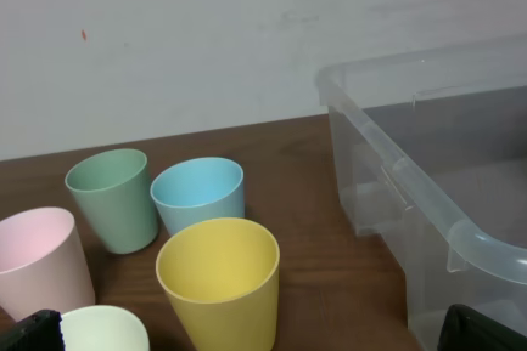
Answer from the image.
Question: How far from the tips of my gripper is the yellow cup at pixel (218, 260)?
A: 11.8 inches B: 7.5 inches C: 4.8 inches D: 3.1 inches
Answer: B

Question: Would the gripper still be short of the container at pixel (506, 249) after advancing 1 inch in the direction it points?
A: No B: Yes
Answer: B

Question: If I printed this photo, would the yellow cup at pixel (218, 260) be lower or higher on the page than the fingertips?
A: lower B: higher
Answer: B

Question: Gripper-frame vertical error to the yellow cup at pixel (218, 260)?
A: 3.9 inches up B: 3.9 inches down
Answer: B

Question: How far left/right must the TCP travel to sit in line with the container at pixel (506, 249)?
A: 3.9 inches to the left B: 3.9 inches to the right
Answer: B

